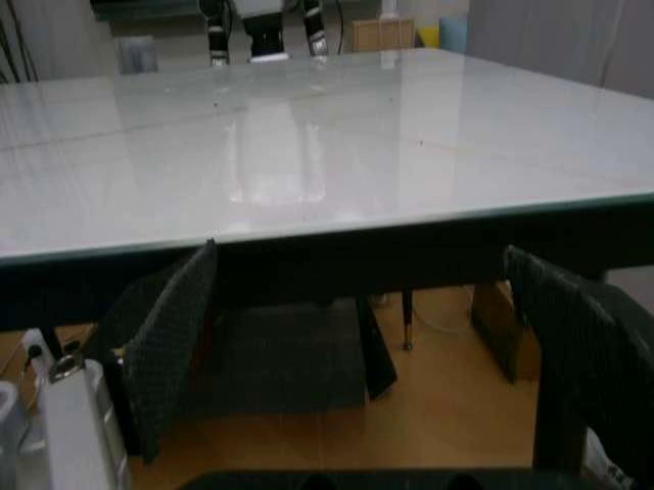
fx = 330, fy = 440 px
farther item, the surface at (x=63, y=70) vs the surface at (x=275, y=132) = The surface at (x=63, y=70).
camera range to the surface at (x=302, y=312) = 127.2 cm.
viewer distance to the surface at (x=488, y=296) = 121.8 cm.
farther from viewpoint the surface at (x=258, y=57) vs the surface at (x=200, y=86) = The surface at (x=258, y=57).
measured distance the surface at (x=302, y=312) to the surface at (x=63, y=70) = 236.5 cm.
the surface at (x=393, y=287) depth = 20.6 cm.
